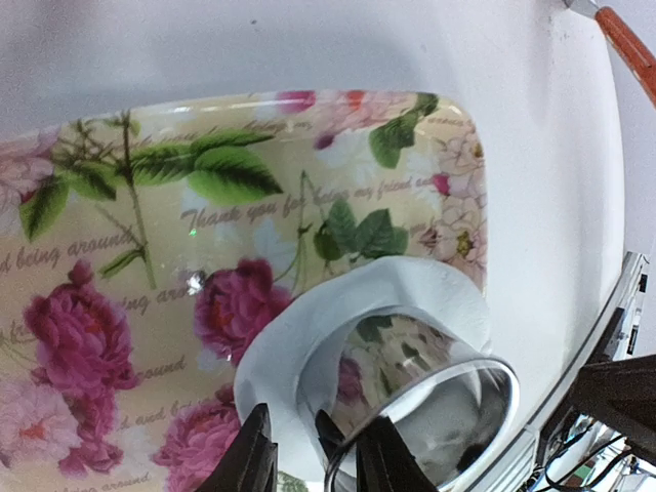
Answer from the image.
Operator: How far does the spot at column 475, row 338 lie from the point of view of this shot (inches)?
Robot: Approx. 4.9 inches
Operator: Tell me how far into the scene the spot at column 548, row 37 sits, measured from the camera. Measure in inches.
Robot: Approx. 6.6 inches
Operator: What's the distance between the spot at column 312, row 403 and the spot at column 71, row 429 (inches)?
Robot: Approx. 2.9 inches
Operator: Find the distance between the spot at column 133, row 288 and the spot at column 610, row 137. Measure in inches.
Robot: Approx. 15.2 inches
Operator: need distance the spot at column 548, row 37 to the spot at column 475, row 338
Measure in inches.
Robot: Approx. 7.8 inches
